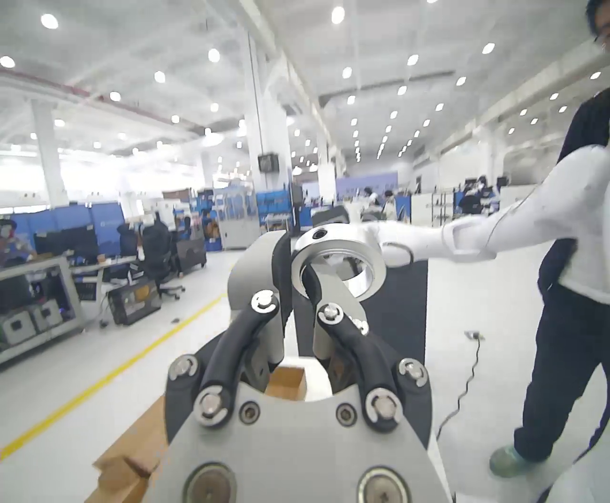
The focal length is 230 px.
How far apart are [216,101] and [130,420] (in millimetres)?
7188

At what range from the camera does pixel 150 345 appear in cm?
221.9

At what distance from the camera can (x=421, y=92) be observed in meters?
6.40

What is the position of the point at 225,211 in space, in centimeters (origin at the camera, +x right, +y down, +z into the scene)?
(-188.0, -112.0, 592.0)

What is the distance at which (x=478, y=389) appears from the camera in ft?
4.31

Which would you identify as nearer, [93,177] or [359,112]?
[93,177]

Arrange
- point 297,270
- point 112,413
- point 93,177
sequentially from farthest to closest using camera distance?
point 93,177 > point 112,413 > point 297,270

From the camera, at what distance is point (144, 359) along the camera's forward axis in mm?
2006

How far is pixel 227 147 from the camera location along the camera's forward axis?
23.486ft

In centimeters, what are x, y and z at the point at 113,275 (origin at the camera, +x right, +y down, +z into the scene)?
(-258.4, 28.6, 310.1)

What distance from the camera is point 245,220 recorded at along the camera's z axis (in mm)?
5942

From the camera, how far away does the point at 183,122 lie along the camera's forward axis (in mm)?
6826

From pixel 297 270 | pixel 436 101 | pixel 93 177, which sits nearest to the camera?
pixel 297 270

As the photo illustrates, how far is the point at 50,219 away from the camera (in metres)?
4.10

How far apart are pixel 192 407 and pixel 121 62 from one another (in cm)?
702.1

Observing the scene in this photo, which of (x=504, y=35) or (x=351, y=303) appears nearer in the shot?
(x=351, y=303)

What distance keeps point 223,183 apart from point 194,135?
1759mm

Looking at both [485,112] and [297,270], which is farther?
[485,112]

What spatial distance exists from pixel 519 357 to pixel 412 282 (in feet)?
3.98

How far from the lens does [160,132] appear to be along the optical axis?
662.1cm

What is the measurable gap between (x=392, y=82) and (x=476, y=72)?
2.10m

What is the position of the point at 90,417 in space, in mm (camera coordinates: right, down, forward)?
(-1386, 1092, 1391)

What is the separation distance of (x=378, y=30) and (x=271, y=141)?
3254 mm
